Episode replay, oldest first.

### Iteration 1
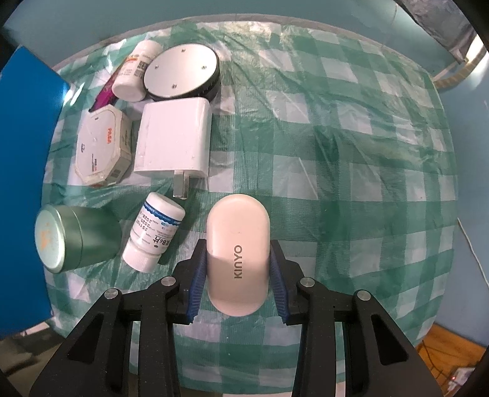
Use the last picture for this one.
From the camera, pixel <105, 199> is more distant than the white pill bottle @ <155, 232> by 25 mm.

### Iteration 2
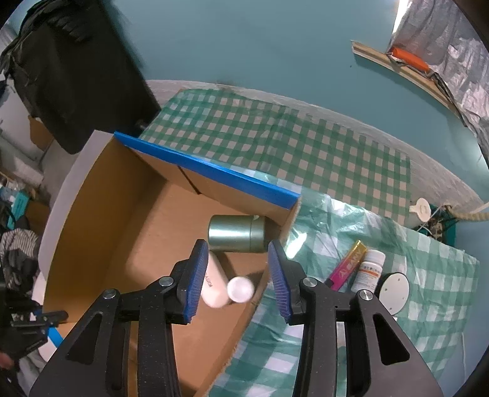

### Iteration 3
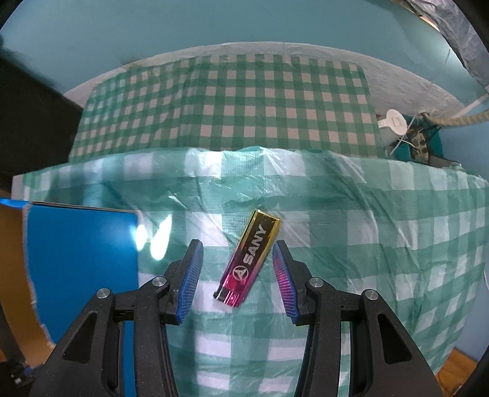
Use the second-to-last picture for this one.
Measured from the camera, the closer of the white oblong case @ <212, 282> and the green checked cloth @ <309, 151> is the white oblong case.
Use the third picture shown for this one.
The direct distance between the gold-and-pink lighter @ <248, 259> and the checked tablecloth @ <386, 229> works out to 125 mm.
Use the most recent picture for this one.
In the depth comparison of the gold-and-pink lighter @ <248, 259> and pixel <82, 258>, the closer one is pixel <82, 258>.
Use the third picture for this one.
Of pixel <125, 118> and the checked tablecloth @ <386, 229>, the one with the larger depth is pixel <125, 118>.
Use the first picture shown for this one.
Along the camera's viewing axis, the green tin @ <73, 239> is 75 mm out.
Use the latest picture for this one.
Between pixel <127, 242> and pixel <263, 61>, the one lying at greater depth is pixel <263, 61>.
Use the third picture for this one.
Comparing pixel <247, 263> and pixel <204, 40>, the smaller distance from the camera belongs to pixel <247, 263>.
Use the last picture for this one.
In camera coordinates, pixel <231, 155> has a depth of 154 mm.
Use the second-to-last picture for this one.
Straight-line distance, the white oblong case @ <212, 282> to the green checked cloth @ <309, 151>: 586 mm.
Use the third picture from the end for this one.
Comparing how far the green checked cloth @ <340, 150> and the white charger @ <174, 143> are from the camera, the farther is the green checked cloth.
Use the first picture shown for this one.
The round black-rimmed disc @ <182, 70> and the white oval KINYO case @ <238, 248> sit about 125 mm from each other.
